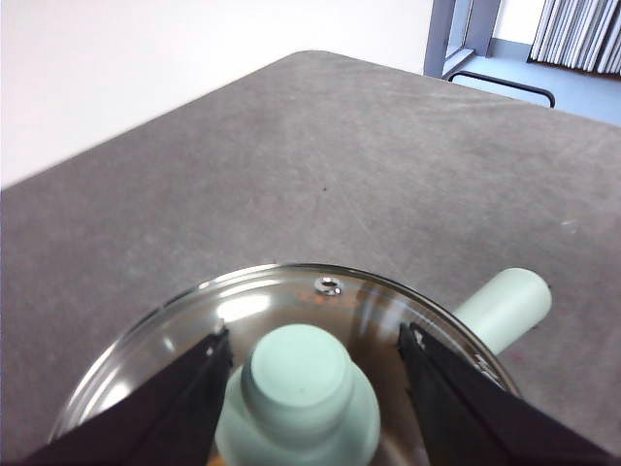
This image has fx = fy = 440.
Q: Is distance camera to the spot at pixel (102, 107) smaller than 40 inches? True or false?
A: true
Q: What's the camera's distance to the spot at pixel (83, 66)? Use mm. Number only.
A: 515
